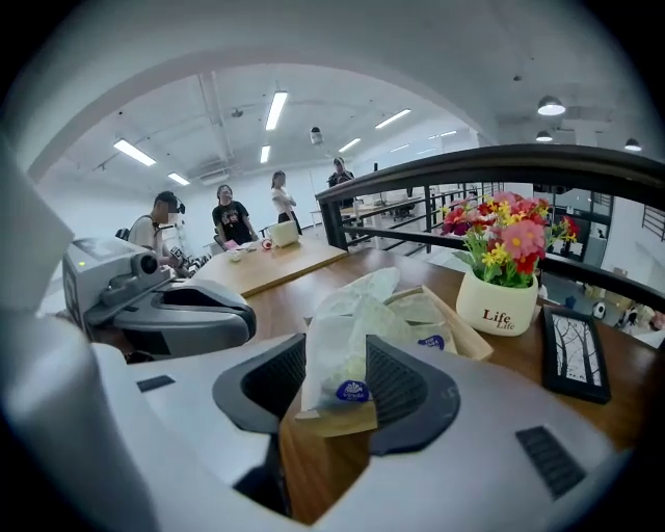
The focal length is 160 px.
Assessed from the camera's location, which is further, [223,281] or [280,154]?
[280,154]

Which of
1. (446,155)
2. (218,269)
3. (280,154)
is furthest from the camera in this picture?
(280,154)

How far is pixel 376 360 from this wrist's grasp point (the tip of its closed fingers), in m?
0.04

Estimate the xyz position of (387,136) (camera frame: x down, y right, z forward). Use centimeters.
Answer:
(-388.4, 161.6, 397.4)

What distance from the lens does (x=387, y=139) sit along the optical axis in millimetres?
4041

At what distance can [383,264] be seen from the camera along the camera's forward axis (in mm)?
448

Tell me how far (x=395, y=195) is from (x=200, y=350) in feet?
7.00

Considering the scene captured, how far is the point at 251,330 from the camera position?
91mm

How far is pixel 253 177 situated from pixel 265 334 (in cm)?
600.1

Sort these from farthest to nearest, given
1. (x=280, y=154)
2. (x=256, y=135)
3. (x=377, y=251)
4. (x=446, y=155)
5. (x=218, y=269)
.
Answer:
(x=280, y=154)
(x=256, y=135)
(x=218, y=269)
(x=377, y=251)
(x=446, y=155)

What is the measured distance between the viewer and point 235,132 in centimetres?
295.1

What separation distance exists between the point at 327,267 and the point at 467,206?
1.376 ft

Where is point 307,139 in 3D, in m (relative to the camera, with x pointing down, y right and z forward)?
(-3.938, -0.886, 4.275)

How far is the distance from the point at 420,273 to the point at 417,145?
16.616ft

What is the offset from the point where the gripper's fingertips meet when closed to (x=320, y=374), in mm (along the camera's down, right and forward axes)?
(38, -4, 5)

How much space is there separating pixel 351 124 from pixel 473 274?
5496 mm

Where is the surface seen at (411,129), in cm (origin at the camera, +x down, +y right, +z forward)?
(-377.0, 218.9, 340.5)

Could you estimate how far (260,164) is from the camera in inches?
184.65

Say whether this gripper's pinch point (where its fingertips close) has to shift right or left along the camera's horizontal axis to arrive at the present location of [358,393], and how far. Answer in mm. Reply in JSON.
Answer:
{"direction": "right", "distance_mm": 23}

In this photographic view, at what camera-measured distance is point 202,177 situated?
3991mm

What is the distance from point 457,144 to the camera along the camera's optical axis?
291.4 centimetres

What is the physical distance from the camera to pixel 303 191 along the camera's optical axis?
5.11m

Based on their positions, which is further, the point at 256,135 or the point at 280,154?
the point at 280,154

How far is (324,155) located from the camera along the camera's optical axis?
5.01m

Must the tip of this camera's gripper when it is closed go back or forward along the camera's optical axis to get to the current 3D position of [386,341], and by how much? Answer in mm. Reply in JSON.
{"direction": "back", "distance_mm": 24}

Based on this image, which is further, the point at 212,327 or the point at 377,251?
the point at 377,251

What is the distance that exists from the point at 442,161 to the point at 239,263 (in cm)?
96.5
